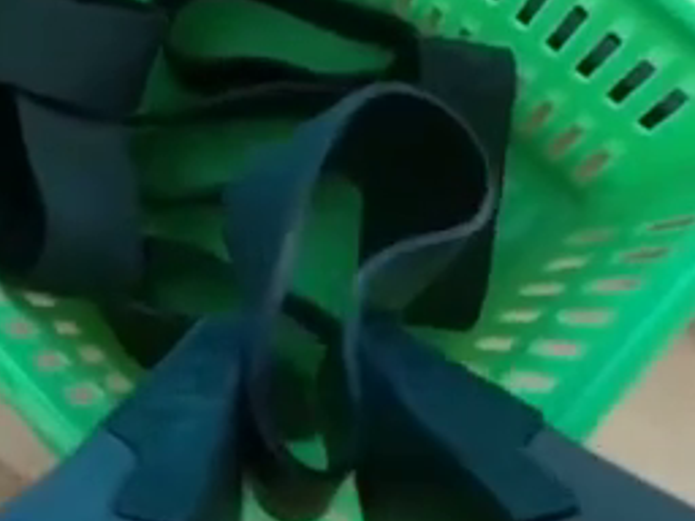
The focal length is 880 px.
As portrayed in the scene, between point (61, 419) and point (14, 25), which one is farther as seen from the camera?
point (14, 25)

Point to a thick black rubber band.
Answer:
(294, 237)

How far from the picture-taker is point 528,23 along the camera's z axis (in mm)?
161

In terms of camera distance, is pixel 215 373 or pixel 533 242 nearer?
pixel 215 373

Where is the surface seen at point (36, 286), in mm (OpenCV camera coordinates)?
(-50, 4, 137)

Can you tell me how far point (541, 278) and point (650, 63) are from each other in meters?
0.043

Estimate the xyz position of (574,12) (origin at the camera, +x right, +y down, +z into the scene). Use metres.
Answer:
(0.038, -0.042, 0.153)

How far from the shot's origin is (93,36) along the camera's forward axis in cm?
14.9

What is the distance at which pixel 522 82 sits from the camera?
0.562ft

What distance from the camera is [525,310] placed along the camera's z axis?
164mm

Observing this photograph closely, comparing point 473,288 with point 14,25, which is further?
point 473,288

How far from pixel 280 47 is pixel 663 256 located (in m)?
0.083

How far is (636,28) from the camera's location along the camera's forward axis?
14.7cm

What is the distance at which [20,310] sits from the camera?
0.133 m

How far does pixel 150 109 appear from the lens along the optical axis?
0.165 meters

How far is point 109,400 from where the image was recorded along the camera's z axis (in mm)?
133

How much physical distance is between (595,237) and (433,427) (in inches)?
4.11

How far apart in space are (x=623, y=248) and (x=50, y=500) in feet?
0.387
